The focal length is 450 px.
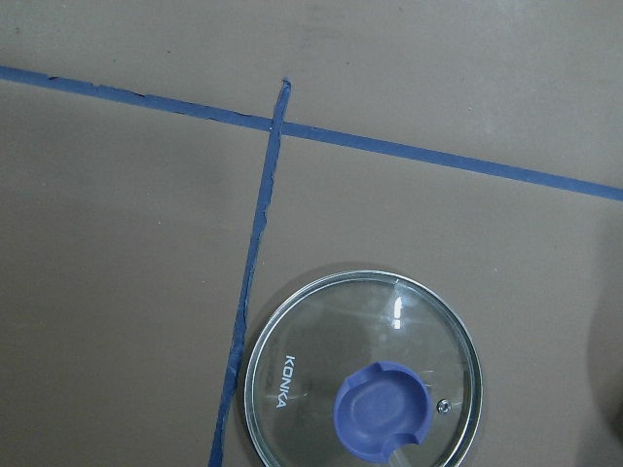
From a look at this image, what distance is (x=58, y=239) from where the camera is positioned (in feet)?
1.047

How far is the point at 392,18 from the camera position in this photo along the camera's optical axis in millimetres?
351

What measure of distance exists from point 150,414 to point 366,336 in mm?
163

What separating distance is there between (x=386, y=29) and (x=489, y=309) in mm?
230

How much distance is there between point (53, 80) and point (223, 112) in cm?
12.3

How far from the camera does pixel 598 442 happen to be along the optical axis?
1.141 feet

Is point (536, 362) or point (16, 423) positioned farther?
point (536, 362)

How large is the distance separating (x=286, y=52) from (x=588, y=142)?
9.82 inches

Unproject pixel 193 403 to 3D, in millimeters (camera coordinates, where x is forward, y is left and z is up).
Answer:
(321, 84, -119)

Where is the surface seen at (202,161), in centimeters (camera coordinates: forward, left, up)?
(33.2, 8.0, 5.4)

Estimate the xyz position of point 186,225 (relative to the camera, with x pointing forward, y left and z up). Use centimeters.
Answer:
(32.8, 9.1, 0.8)

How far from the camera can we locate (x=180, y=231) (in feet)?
1.074

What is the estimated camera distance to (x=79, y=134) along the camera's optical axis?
1.064ft

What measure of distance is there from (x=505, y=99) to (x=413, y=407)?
9.59 inches

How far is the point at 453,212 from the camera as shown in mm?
347

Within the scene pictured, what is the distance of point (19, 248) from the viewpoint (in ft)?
1.038

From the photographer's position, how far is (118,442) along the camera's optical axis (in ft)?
1.033

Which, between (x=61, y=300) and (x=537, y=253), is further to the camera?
(x=537, y=253)

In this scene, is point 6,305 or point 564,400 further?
point 564,400

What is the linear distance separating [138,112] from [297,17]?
0.138m

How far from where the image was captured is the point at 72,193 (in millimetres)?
322
